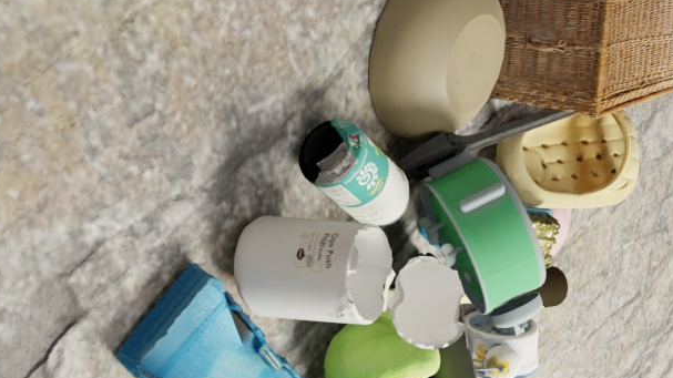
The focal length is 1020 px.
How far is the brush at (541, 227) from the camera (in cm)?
97.3
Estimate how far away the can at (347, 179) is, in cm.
79.6
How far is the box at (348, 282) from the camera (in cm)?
76.5
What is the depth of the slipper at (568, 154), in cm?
105.0
